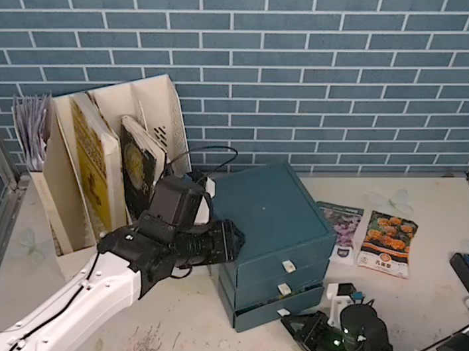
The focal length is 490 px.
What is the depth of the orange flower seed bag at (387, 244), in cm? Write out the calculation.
True size ≈ 11.3 cm
Endpoints: (362, 237), (412, 252)
Apparent size = √((412 − 362)² + (252 − 237)²) = 52 px
Depth = focal length × true size ÷ apparent size = 490 × 11.3 ÷ 52 = 106.5 cm
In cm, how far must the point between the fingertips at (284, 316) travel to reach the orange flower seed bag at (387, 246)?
32.2
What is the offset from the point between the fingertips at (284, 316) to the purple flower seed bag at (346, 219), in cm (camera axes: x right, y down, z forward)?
16.9, -18.7, 19.9
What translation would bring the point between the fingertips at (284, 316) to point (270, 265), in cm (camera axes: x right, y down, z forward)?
-3.8, -11.1, -12.3
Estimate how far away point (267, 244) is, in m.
0.822
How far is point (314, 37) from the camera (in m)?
0.988
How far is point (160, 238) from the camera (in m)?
0.638
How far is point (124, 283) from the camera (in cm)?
55.7
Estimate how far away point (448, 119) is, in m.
1.153
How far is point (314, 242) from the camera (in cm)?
83.5
